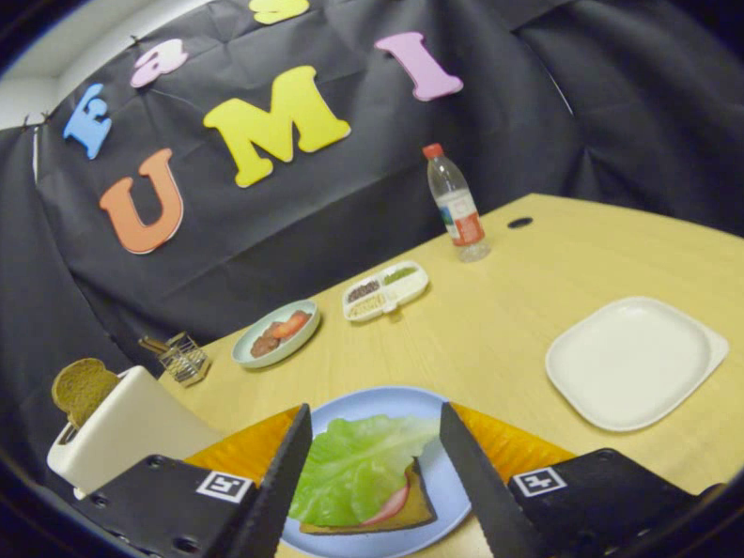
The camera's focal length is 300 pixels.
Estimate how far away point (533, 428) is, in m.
0.188
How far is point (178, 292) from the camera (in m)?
0.768
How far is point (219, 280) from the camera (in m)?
0.796
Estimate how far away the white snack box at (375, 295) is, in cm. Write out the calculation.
Actual span ≈ 17.1 cm
Edge pixels: (343, 312), (425, 272)
Span in pixels = √((425 − 343)² + (312 − 272)²) = 91 px
Depth = focal length × actual span / span in pixels = 300 × 17.1 / 91 = 56.4 cm
